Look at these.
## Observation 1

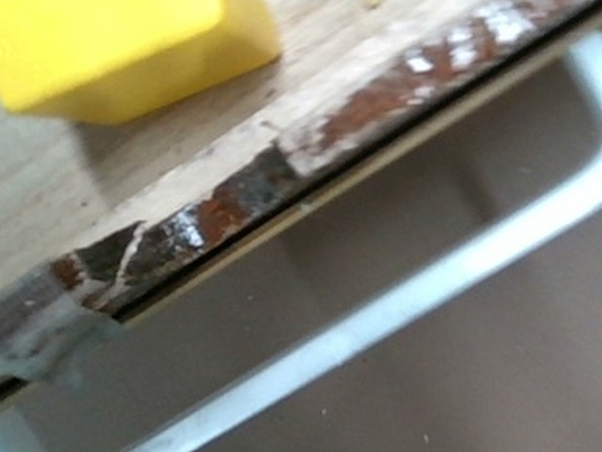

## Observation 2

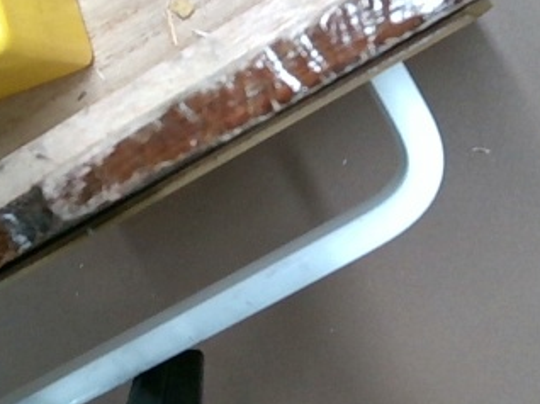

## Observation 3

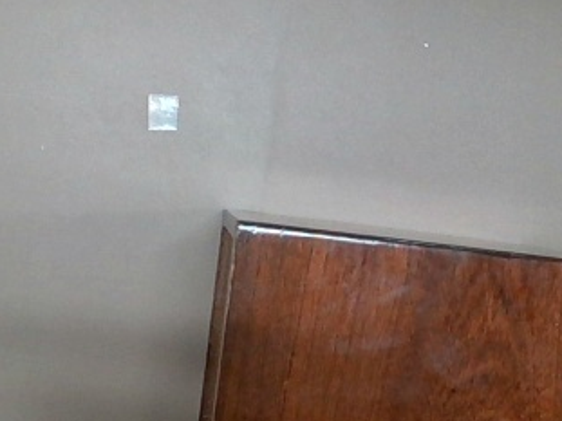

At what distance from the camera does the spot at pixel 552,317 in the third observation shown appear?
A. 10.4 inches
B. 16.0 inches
B.
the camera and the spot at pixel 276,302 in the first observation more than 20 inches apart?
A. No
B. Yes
A.
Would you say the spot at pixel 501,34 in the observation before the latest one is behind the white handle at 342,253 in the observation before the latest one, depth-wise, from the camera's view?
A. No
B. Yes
B.
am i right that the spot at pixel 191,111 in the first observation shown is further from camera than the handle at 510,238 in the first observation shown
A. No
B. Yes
B.
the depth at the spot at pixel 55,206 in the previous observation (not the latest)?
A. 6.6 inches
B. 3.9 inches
B.
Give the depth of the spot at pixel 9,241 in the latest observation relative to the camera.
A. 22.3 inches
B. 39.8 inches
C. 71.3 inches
A.
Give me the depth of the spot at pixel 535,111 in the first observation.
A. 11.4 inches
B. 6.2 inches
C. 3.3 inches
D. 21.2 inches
A.
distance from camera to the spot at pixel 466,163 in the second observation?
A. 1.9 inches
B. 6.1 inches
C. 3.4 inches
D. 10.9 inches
D.
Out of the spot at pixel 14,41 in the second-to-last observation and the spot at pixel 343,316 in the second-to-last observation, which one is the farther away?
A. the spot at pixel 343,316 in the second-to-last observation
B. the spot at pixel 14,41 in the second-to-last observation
A.
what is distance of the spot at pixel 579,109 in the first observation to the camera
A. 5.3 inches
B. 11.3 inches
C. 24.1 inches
B.
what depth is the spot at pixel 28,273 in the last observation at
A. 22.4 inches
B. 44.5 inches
A.
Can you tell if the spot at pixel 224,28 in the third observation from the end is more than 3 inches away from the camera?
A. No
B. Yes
B.
